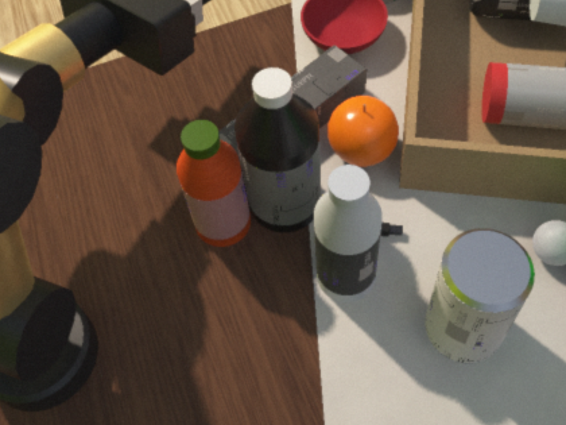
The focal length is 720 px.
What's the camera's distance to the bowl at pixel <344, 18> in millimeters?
806mm
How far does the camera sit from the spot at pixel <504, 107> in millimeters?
680mm
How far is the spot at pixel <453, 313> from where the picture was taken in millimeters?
536mm
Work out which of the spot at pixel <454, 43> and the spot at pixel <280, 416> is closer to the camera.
the spot at pixel <280, 416>
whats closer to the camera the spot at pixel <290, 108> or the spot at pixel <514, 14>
the spot at pixel <290, 108>
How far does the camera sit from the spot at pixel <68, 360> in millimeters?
597mm
